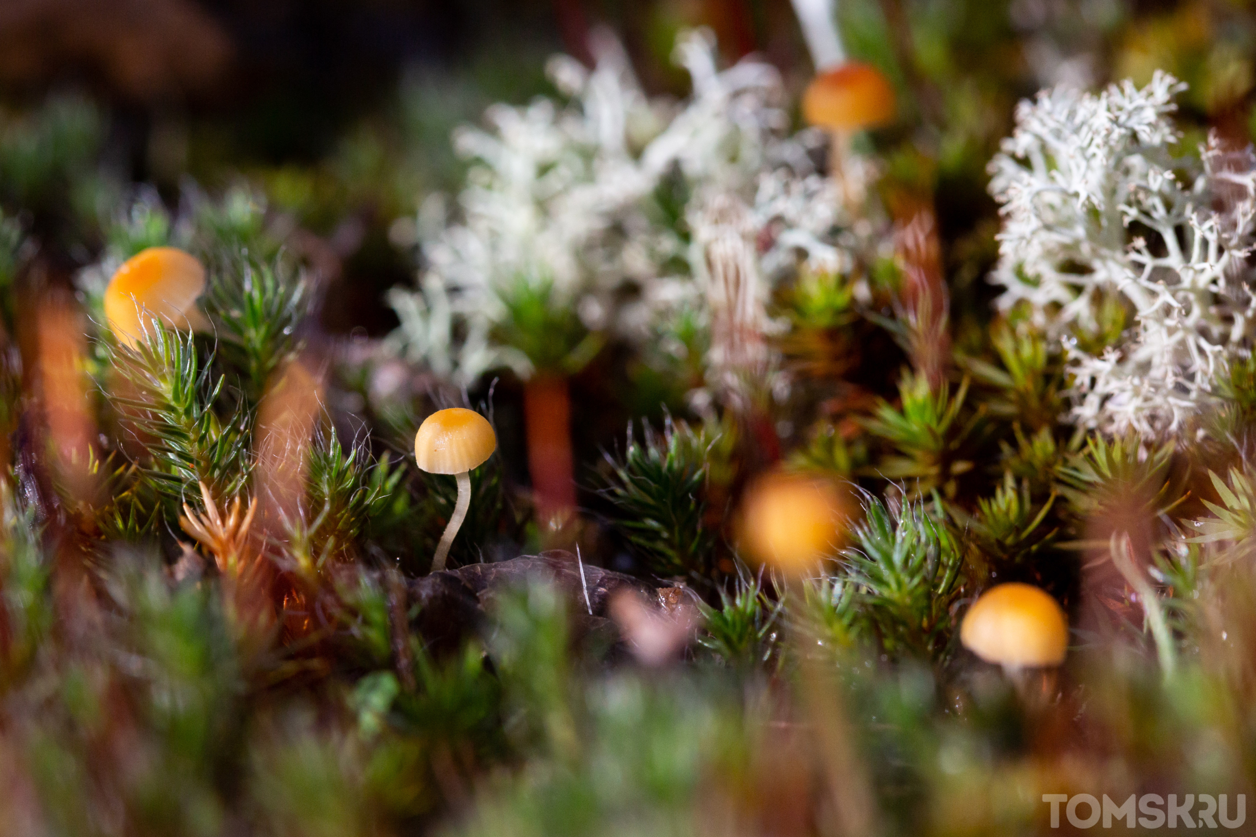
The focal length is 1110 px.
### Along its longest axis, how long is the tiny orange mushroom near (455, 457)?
It measures roughly 1.7 cm.

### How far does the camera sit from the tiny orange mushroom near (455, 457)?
About 11.3 cm from the camera.

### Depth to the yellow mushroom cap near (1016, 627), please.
Close to 10.0 cm.

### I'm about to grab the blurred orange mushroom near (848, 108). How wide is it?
1.3 cm

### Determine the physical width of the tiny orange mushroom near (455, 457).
My estimate is 0.8 cm.

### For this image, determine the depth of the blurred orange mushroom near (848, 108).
Maybe 15.2 cm.

